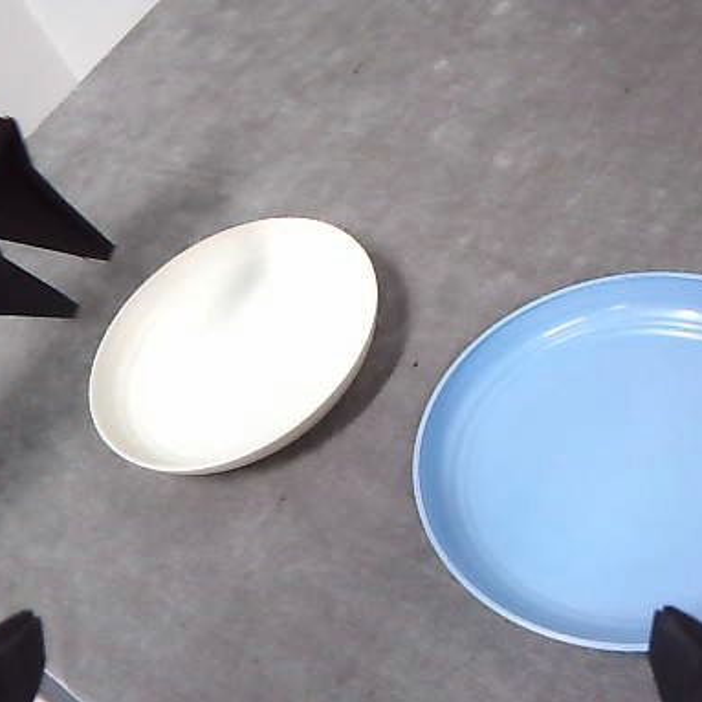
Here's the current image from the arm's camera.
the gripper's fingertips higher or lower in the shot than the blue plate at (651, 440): Lower
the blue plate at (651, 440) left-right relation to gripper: Right
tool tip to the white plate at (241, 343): 432 mm
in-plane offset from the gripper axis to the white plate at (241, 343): Left by 69 mm, down by 66 mm
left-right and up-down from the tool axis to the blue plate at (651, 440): Right by 144 mm, down by 72 mm
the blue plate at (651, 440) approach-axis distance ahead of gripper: 262 mm
